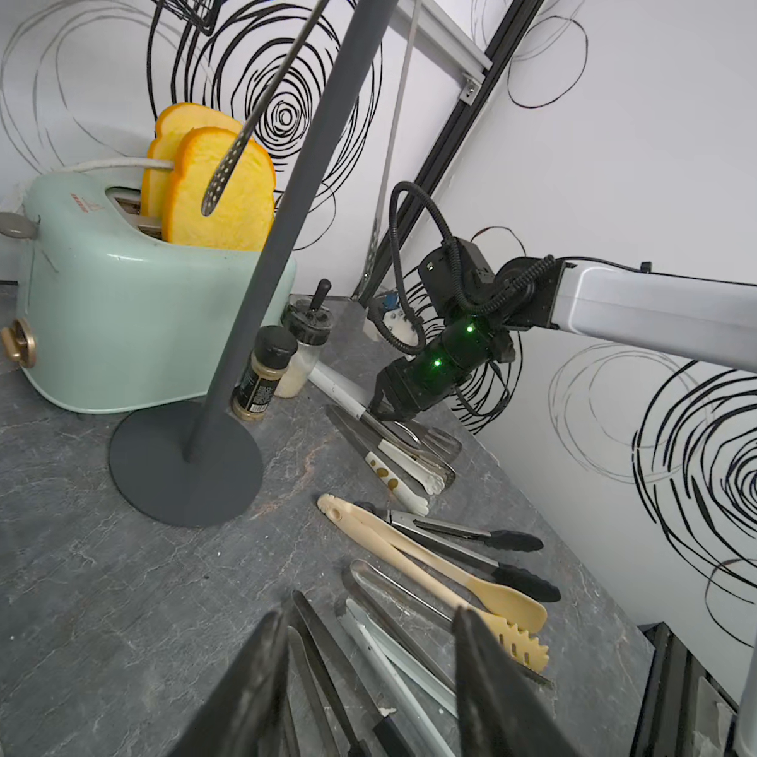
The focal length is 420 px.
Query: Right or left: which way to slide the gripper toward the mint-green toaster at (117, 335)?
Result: left
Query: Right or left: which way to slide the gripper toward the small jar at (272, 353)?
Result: left
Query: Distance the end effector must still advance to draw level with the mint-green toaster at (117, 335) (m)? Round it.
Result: 0.25 metres
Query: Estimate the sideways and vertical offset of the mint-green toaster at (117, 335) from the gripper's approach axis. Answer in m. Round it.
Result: left 0.20 metres, down 0.03 metres
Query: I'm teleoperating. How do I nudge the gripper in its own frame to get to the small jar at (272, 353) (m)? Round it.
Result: left 0.09 metres, down 0.08 metres, forward 0.33 metres
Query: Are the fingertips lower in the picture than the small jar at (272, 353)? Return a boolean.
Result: true
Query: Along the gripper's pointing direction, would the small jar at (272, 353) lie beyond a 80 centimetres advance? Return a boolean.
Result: false
